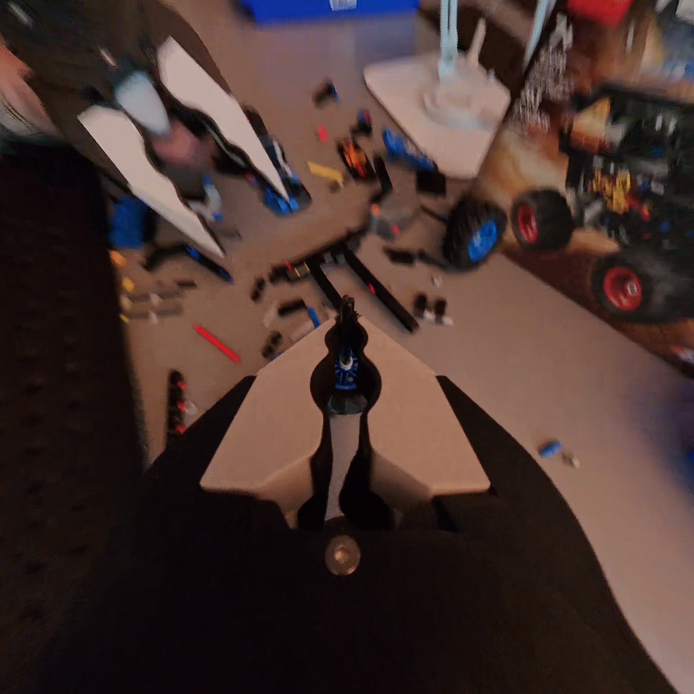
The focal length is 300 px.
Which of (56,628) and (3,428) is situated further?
(3,428)

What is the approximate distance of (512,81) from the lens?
418 mm

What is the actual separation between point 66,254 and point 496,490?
33.3cm

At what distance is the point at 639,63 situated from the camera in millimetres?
159

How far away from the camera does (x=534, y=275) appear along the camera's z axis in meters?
0.28

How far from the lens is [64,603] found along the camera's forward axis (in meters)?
0.15

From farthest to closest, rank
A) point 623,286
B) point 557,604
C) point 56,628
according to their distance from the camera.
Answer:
1. point 623,286
2. point 56,628
3. point 557,604

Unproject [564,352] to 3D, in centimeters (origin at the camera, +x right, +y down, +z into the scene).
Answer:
(18.2, 0.4, 25.2)

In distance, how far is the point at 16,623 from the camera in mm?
151

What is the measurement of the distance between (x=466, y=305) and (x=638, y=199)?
124 mm

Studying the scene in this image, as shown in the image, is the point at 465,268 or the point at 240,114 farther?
the point at 465,268

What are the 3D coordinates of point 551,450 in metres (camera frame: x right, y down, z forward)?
(0.146, 0.073, 0.214)

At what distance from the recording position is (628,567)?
191 mm

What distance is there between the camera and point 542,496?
0.205 feet

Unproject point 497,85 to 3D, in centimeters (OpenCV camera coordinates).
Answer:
(20.2, -35.1, 40.4)

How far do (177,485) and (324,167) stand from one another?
35.2 centimetres

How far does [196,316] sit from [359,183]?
0.22 m

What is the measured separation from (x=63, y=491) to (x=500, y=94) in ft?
1.96

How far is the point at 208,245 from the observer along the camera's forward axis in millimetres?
213

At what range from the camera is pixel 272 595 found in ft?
0.15

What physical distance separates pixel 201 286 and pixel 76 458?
0.15 meters

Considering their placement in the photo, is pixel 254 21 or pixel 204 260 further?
pixel 254 21

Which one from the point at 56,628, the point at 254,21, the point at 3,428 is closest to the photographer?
the point at 56,628
